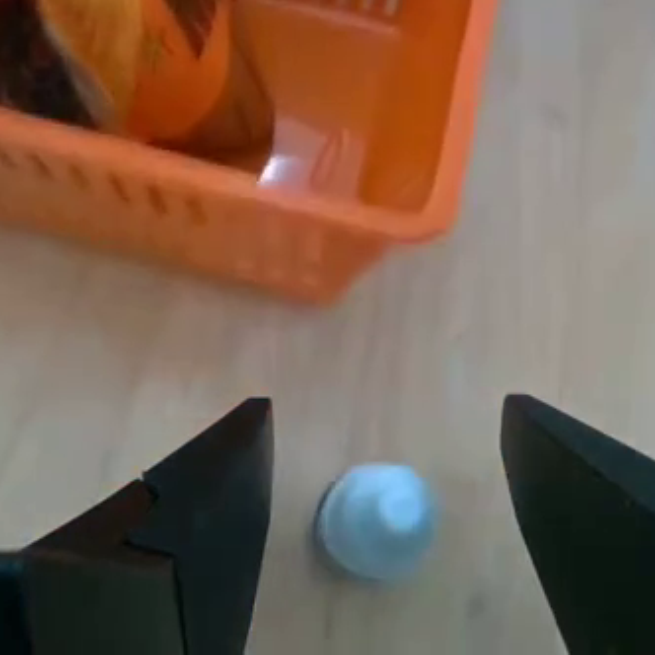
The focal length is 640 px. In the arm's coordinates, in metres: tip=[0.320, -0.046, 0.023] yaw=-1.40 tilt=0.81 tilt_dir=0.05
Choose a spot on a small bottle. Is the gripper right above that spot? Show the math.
Small bottle: at (373, 523)
Going straight down, the gripper lands at: (357, 453)
Gap right in the image ≈ 0.000 m
Gap up in the image ≈ -0.016 m
Image right, in the arm's axes = (cos(yaw), sin(yaw)) = (cos(-1.40), sin(-1.40)) = (0.170, -0.985)
Image up, in the arm's axes = (-sin(yaw), cos(yaw)) = (0.985, 0.170)
Move = gap right · image right + gap up · image up = 0.000 · (0.170, -0.985) + (-0.016) · (0.985, 0.170) = (-0.016, -0.003) m
New position = tip + move = (0.320, -0.046) + (-0.016, -0.003) = (0.304, -0.049) m
Length of the move = √((-0.016)² + (-0.003)²) = 0.016 m
Lined up (within 0.02 m)? 0.016 < 0.02, so yes
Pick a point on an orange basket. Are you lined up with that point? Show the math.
Orange basket: at (340, 241)
Going straight down, the gripper lands at: (357, 453)
Gap right in the image ≈ -0.010 m
Gap up in the image ≈ 0.024 m
Image right, in the arm's axes = (cos(yaw), sin(yaw)) = (cos(-1.40), sin(-1.40)) = (0.170, -0.985)
Image up, in the arm's axes = (-sin(yaw), cos(yaw)) = (0.985, 0.170)
Move = gap right · image right + gap up · image up = -0.010 · (0.170, -0.985) + 0.024 · (0.985, 0.170) = (0.022, 0.014) m
New position = tip + move = (0.320, -0.046) + (0.022, 0.014) = (0.342, -0.032) m
Length of the move = √(0.022² + 0.014²) = 0.026 m
Lined up (within 0.02 m)? 0.026 ≥ 0.02, so no
